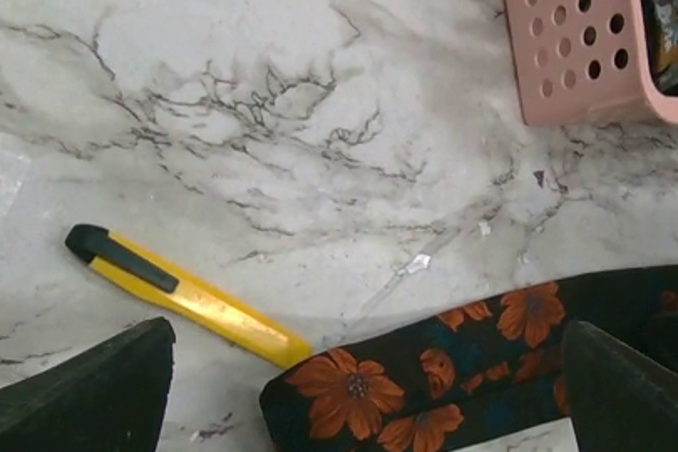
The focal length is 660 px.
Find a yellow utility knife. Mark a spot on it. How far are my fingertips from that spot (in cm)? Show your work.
Where the fingertips would meet: at (365, 337), depth ≈ 14.9 cm
Yellow utility knife: at (128, 263), depth ≈ 22.6 cm
Ahead = object depth − fingertip depth = 22.6 − 14.9 = 7.7 cm
Right of the fingertips ≈ -8.6 cm
Down from the fingertips ≈ -1.6 cm
Total distance = √(ahead² + right² + down²) = √(7.7² + (-8.6)² + (-1.6)²) = 11.7 cm
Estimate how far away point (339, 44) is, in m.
0.286
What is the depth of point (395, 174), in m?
0.297
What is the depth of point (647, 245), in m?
0.377
